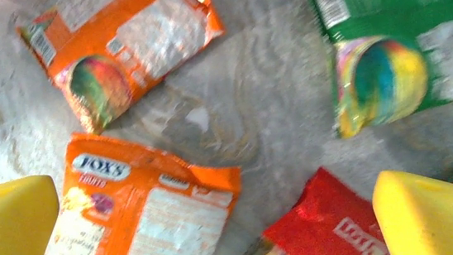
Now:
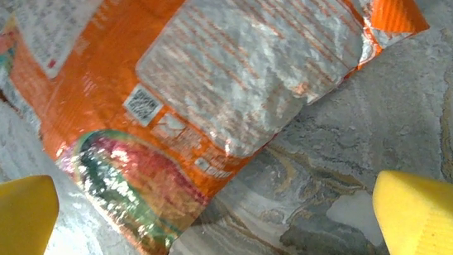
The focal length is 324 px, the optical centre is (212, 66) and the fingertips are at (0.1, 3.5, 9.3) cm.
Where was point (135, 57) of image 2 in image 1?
[117, 26]
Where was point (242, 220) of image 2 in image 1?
[145, 124]
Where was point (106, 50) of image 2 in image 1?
[104, 22]
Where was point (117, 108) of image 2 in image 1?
[102, 46]
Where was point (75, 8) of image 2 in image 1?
[94, 5]
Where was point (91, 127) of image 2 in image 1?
[87, 54]
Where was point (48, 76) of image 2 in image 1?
[70, 31]
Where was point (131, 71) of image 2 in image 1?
[113, 31]
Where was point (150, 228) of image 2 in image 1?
[99, 109]
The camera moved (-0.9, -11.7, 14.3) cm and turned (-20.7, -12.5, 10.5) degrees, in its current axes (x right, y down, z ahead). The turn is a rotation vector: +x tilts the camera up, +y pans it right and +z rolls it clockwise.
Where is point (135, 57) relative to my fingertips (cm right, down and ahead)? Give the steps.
Match in image 1: (117, 26)
Lens distortion: small
Without the rotation = (117, 26) rotated by (20.7, 12.5, -10.5) degrees = (167, -86)
Shift in y = -86 - 57 = -143 px
Pixels from centre = -86 - 66 = -152 px
Depth = (focal length * move down - pixels from centre * move ahead) / shift = (324 * (-11.7) - (-152) * 14.3) / (-143) = (-3790.8 - (-2173.6)) / (-143) = -1617.2 / (-143) = 11.3 cm
Right of the camera = (x - centre x) * depth / focal length = (135 - 212) * 11.3 / 324 = -2.7 cm
Down from the camera = (y - centre y) * depth / focal length = (57 - 66) * 11.3 / 324 = -0.3 cm
From the fingertips = (right, down, depth) - fingertips = (-2.7, -0.3, 11.3) - (0.1, 3.5, 9.3) = (-2.8, -3.8, 2.0) cm
Between the fingers? no
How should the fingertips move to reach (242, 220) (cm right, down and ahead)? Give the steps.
Match in image 1: (145, 124)
Lens distortion: small
Without the rotation = (145, 124) rotated by (20.7, 12.5, -10.5) degrees = (218, 10)
Shift in y = 10 - 220 = -210 px
Pixels from centre = 10 - 66 = -56 px
Depth = (focal length * move down - pixels from centre * move ahead) / shift = (324 * (-11.7) - (-56) * 14.3) / (-210) = (-3790.8 - (-800.8)) / (-210) = -2990 / (-210) = 14.2 cm
Right of the camera = (x - centre x) * depth / focal length = (242 - 212) * 14.2 / 324 = 1.3 cm
Down from the camera = (y - centre y) * depth / focal length = (220 - 66) * 14.2 / 324 = 6.7 cm
From the fingertips = (right, down, depth) - fingertips = (1.3, 6.7, 14.2) - (0.1, 3.5, 9.3) = (1.2, 3.2, 4.9) cm
Between the fingers? no
